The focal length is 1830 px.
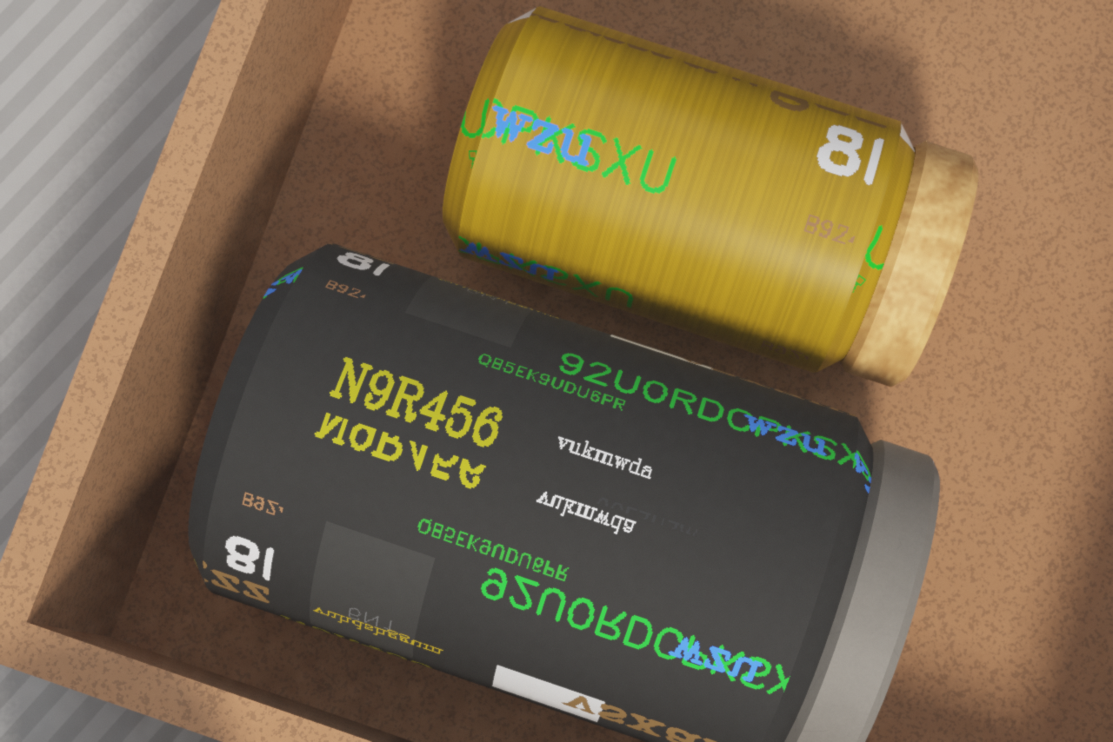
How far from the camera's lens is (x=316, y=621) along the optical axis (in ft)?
1.292

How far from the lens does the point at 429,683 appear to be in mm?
442

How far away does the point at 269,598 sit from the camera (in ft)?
1.279

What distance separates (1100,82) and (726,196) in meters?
0.129

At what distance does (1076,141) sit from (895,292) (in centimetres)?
9.6

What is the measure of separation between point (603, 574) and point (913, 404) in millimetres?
123

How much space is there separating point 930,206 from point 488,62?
104mm

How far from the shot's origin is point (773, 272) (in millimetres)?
404

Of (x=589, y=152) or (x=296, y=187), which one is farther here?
(x=296, y=187)

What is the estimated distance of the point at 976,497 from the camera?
17.74 inches

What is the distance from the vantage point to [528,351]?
0.383 m

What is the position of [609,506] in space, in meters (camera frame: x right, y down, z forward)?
(0.011, 0.027, 0.367)

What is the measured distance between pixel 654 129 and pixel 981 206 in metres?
0.106

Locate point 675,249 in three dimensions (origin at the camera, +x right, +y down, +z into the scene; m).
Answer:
(0.026, -0.027, 0.406)

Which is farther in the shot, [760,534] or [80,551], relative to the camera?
[80,551]

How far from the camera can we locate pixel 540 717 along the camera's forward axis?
17.35 inches

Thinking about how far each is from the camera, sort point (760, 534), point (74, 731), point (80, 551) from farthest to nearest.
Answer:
point (74, 731) > point (80, 551) > point (760, 534)

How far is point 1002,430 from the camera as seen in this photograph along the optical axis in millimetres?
454

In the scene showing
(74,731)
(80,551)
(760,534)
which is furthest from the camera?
(74,731)

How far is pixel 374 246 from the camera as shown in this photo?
462 millimetres

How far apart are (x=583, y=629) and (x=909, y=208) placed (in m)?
0.119

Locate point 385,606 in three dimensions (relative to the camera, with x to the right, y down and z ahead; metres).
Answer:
(-0.035, 0.049, 0.379)

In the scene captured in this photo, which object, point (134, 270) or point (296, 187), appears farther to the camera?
point (296, 187)
